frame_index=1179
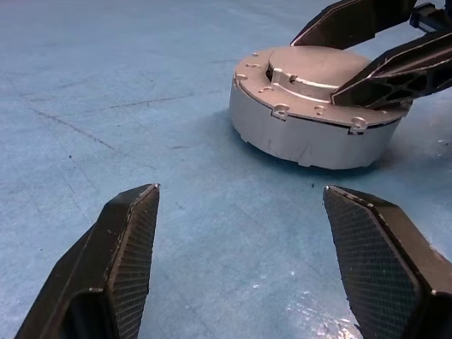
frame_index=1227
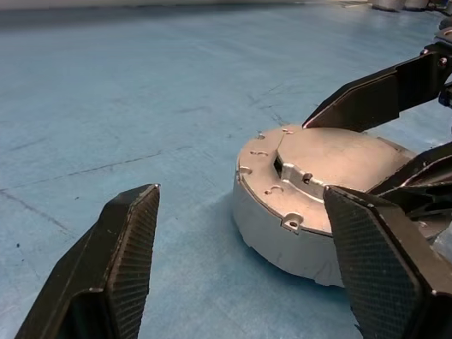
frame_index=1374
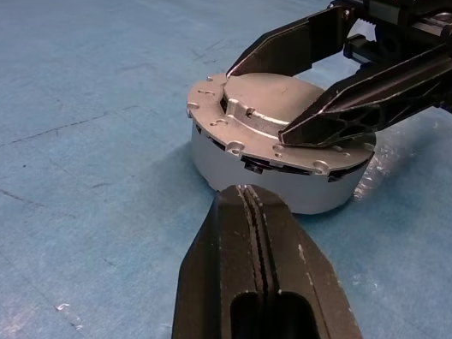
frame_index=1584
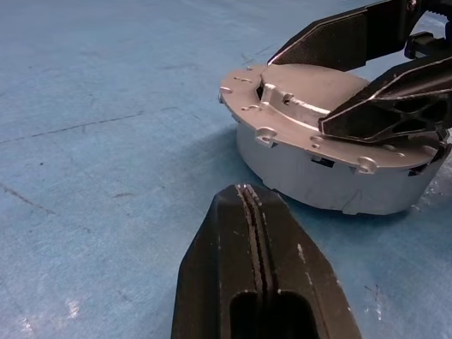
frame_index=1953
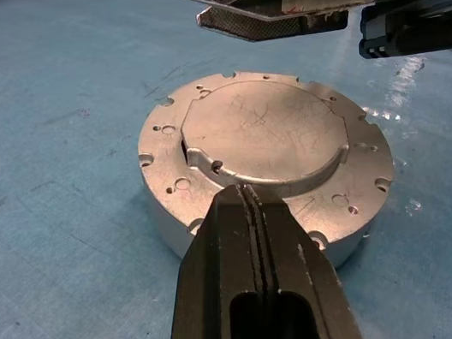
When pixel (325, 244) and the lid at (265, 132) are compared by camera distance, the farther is the lid at (265, 132).
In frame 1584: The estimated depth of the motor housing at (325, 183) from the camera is 5.3 in.
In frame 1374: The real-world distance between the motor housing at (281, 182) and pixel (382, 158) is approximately 4.4 in.
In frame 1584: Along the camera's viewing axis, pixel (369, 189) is 5.2 in out.
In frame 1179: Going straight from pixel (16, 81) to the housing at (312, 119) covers 7.9 in.
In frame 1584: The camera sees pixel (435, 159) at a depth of 5.2 in.
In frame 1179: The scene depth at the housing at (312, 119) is 6.1 in.
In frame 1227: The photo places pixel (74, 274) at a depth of 2.5 in.
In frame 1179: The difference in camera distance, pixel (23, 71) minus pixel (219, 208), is 3.4 in.
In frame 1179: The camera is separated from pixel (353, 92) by 6.2 in.
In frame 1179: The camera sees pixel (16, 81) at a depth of 8.9 in.
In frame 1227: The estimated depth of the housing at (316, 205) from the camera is 5.6 in.
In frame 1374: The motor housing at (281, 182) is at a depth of 5.7 in.
